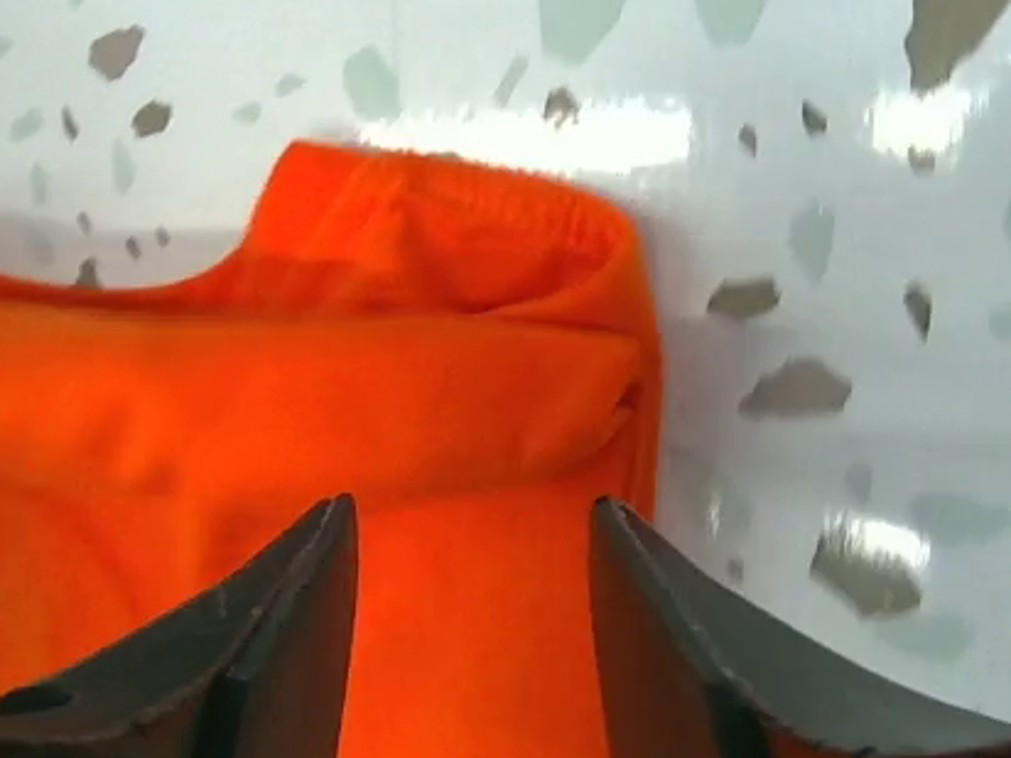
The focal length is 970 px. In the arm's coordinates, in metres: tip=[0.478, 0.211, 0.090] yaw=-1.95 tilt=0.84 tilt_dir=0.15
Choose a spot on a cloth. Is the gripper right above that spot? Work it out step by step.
Cloth: at (423, 337)
Spot straight below the gripper: (584, 464)
Offset right in the image ≈ -0.030 m
Offset up in the image ≈ 0.024 m
Image right, in the arm's axes = (cos(yaw), sin(yaw)) = (cos(-1.95), sin(-1.95)) = (-0.370, -0.929)
Image up, in the arm's axes = (-sin(yaw), cos(yaw)) = (0.929, -0.370)
Move = offset right · image right + offset up · image up = -0.030 · (-0.370, -0.929) + 0.024 · (0.929, -0.370) = (0.033, 0.019) m
Target = tip + move = (0.478, 0.211) + (0.033, 0.019) = (0.511, 0.230) m
Distance to move = √(0.033² + 0.019²) = 0.038 m
Lined up (within 0.02 m)? 0.038 ≥ 0.02, so no
